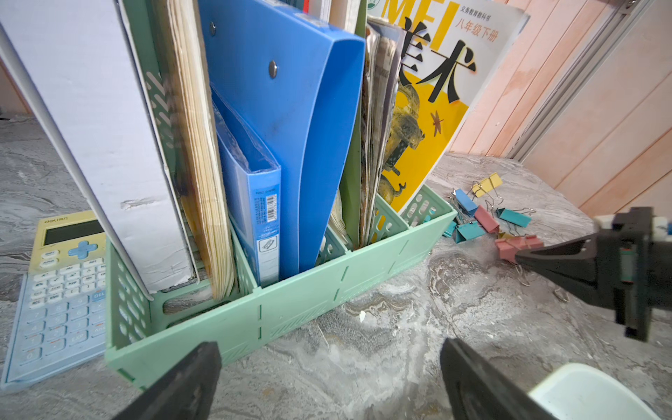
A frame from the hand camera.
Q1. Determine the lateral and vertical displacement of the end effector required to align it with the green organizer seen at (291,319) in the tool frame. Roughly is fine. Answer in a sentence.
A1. Go 4 cm left and 9 cm down.

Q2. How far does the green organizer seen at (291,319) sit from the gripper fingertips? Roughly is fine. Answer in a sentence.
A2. I estimate 13 cm.

